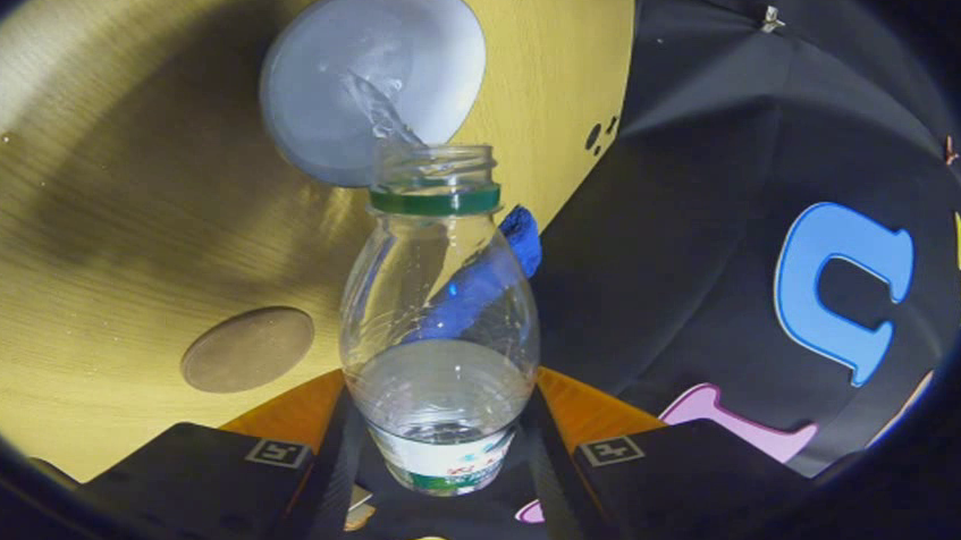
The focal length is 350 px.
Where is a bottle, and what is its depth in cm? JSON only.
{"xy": [440, 314], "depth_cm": 9.1}
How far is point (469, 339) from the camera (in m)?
0.092
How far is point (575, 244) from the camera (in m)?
0.499
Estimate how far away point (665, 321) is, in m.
0.379
